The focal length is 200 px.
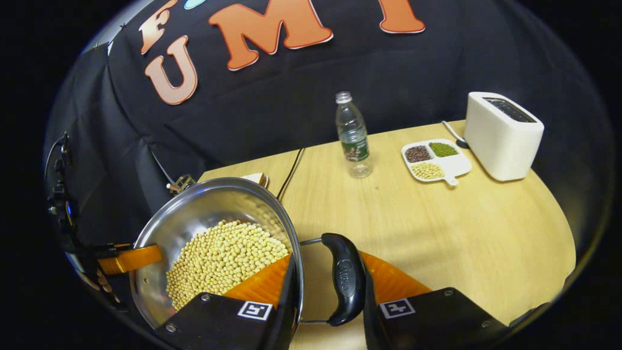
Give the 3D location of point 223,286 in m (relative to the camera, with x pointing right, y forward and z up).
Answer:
(-0.100, 0.162, -0.141)

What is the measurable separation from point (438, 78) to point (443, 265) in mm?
673

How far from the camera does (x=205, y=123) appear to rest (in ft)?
2.29

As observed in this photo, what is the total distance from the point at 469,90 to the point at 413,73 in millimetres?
277

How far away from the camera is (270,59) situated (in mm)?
509

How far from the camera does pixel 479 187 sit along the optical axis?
0.30 m

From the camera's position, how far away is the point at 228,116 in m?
0.67

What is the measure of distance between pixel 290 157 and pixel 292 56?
0.39m

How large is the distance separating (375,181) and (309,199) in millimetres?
167

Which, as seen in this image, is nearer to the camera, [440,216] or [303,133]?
[440,216]

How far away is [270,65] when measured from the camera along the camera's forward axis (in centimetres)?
52.5

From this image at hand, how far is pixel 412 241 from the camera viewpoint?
28.5 centimetres

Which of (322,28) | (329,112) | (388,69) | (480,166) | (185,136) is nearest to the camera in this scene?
(480,166)

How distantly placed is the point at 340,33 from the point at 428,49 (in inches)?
12.22

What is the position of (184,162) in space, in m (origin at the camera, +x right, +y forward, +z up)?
(-0.688, 0.869, 0.074)

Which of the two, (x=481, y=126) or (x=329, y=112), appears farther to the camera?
(x=329, y=112)

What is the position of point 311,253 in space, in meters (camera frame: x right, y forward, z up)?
(-0.001, 0.317, -0.159)

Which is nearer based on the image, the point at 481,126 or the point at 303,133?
the point at 481,126

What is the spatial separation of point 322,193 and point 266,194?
11.58 inches

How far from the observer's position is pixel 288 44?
0.47 meters

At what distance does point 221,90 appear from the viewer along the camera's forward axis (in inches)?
23.19

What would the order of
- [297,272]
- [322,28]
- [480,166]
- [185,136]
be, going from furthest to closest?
[185,136]
[322,28]
[480,166]
[297,272]

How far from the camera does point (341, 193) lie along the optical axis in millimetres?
441
